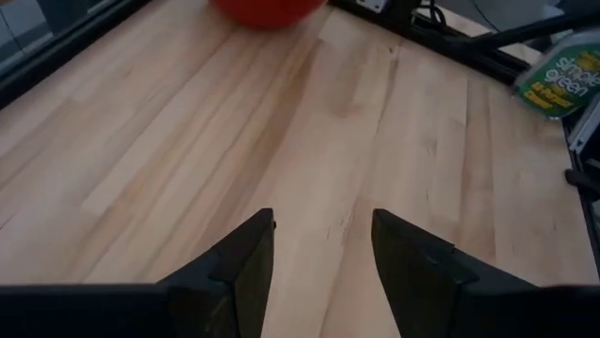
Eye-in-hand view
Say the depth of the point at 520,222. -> 16.0 inches.
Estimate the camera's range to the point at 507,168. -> 18.1 inches.
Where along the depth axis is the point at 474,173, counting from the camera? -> 17.1 inches.
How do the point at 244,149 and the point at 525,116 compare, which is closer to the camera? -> The point at 244,149.
